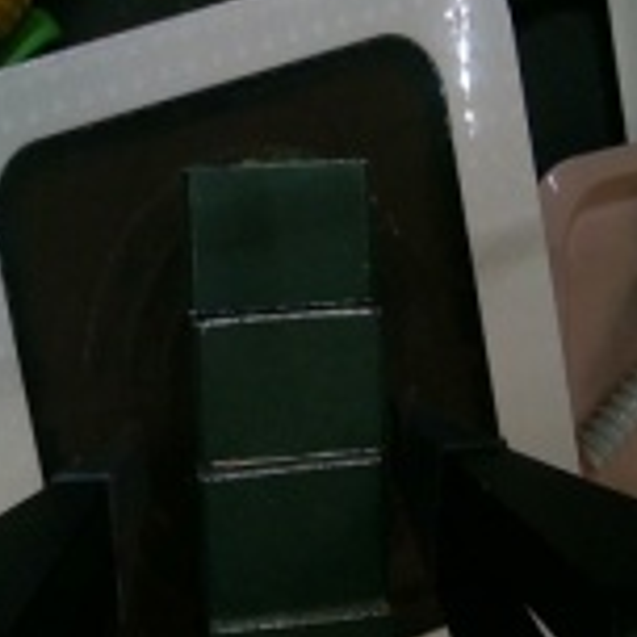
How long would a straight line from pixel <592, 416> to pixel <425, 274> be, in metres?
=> about 0.069 m
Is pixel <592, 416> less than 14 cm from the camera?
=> no
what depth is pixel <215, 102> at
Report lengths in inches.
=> about 5.8 in
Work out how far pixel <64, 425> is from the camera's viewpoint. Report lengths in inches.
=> about 5.6 in
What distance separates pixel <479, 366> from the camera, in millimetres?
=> about 161 mm
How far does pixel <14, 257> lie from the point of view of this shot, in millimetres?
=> about 140 mm
